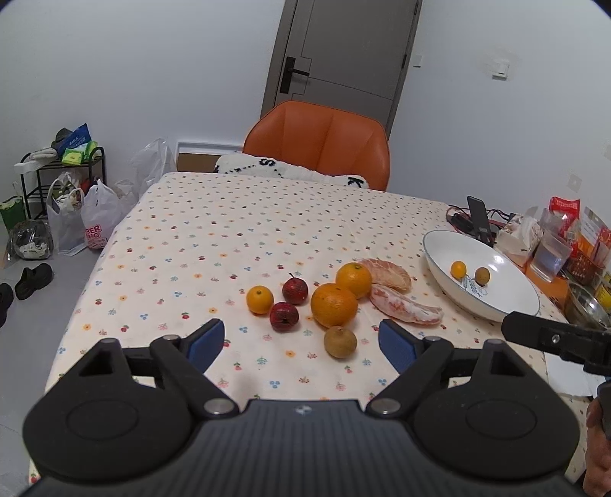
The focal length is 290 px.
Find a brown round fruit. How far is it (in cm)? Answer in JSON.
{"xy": [340, 340], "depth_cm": 22.0}
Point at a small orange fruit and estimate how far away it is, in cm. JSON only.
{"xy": [353, 276], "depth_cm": 28.5}
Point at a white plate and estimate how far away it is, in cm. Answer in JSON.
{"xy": [508, 292], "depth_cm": 35.9}
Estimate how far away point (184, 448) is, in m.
0.044
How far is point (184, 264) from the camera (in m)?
0.289
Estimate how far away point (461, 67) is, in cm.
108.1
